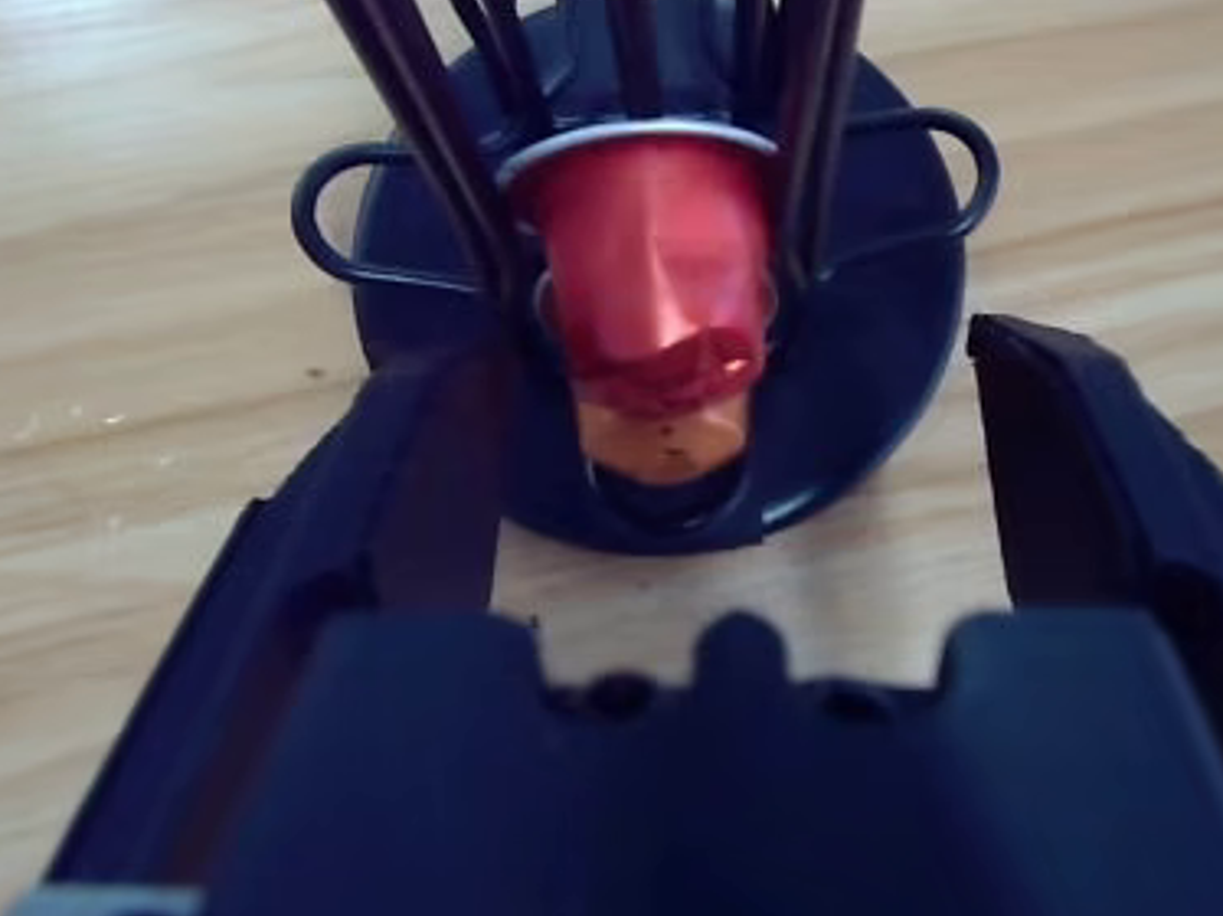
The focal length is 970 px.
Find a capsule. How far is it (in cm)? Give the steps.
Position in the image: (649, 302)
Edges: (639, 122), (639, 413)
Size in the image = 413 - 122 = 291 px
True size ~ 3.5 cm
Distance = focal length * true size / size in the image = 970 * 3.5 / 291 = 11.7 cm
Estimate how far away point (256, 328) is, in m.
0.179
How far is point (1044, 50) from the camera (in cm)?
20.0
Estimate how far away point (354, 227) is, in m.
0.185
